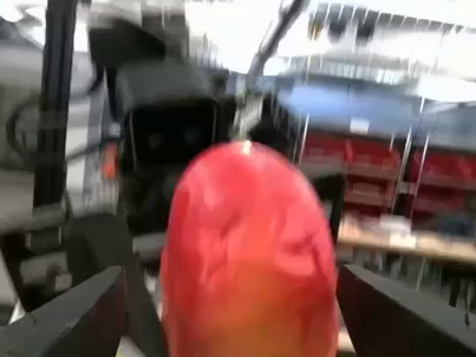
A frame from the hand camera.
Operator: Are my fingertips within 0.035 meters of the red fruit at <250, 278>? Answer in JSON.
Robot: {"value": true}
